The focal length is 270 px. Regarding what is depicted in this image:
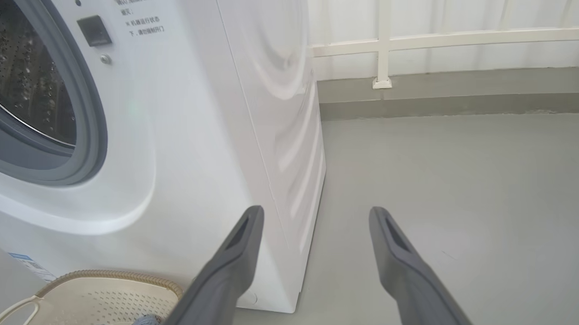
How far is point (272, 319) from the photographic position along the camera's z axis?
0.462 metres

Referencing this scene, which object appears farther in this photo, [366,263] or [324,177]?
[324,177]

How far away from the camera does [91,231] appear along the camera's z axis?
0.409m

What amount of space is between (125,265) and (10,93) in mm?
340

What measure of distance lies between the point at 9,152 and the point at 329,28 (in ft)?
3.446

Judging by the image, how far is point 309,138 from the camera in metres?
0.579

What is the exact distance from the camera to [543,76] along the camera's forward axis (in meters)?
0.946

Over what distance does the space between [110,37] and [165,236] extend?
0.789 feet

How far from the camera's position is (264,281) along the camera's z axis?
15.30 inches

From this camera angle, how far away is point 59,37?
25.3 cm

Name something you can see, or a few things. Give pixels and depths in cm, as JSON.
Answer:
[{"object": "grey gasket", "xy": [88, 139], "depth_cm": 31.5}]

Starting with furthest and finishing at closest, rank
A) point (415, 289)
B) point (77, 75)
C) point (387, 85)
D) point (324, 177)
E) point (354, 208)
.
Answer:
point (387, 85) > point (324, 177) > point (354, 208) > point (77, 75) > point (415, 289)

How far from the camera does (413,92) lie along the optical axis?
1016 millimetres

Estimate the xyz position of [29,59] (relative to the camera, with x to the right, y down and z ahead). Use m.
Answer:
(-0.478, -0.189, 0.528)

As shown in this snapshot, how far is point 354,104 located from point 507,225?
66.2 cm

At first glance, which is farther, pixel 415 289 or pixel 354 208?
pixel 354 208

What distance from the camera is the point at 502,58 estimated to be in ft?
3.514

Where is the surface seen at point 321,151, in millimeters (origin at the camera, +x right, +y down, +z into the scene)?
(85, -28, 722)
